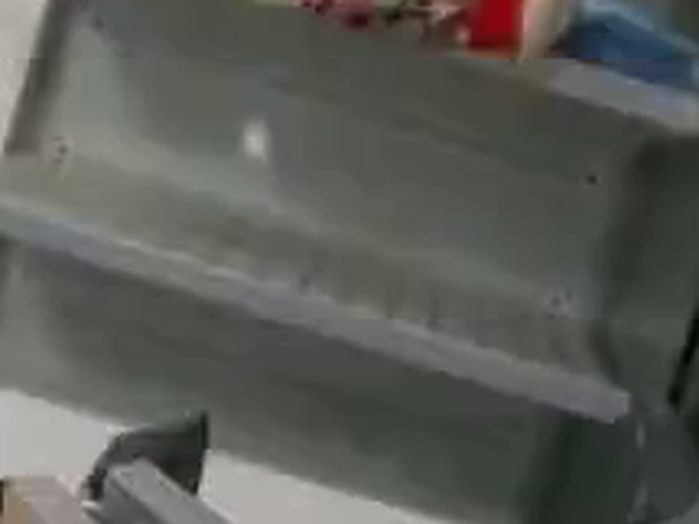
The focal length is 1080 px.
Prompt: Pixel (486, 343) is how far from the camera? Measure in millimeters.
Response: 1339

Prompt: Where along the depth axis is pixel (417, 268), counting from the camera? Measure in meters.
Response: 1.641

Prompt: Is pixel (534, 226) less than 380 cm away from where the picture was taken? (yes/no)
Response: yes

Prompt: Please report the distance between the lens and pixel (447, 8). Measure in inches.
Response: 47.7

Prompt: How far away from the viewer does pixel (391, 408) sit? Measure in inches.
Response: 65.2

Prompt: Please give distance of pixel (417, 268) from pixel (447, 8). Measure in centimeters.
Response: 52.2

